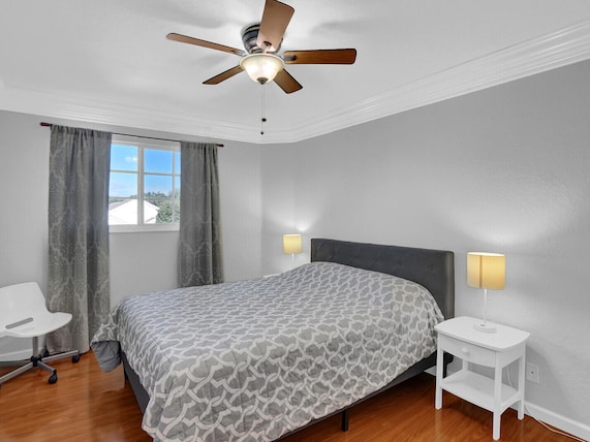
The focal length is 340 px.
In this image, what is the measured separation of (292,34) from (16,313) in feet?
10.8

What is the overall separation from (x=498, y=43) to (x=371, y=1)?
108cm

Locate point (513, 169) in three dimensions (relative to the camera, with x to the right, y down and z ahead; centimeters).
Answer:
(158, -37, 252)

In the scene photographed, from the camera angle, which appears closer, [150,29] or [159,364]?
[159,364]

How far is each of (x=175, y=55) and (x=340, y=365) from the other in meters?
2.43

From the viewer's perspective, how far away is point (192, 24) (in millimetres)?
2032

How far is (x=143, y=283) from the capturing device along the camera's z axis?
378 centimetres

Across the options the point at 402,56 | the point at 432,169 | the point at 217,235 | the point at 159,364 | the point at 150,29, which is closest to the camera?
the point at 159,364

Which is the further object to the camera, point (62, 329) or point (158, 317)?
point (62, 329)

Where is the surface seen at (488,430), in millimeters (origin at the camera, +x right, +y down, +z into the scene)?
(1267, 1377, 2271)

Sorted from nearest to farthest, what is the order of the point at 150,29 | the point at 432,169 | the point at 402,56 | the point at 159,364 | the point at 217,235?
the point at 159,364, the point at 150,29, the point at 402,56, the point at 432,169, the point at 217,235

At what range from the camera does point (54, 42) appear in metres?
2.23

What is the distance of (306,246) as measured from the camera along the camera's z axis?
171 inches

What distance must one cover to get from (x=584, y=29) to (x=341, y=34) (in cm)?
145

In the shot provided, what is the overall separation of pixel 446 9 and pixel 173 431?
2.62m

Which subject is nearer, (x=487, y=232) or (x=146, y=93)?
(x=487, y=232)

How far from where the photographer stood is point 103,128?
3.52 meters

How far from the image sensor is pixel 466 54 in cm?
250

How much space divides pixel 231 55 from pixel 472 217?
2.24m

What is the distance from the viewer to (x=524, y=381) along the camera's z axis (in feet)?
7.93

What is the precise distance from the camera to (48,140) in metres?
3.23

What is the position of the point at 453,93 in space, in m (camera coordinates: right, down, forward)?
(1.30, -1.06, 2.85)

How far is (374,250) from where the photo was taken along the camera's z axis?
3.37 metres
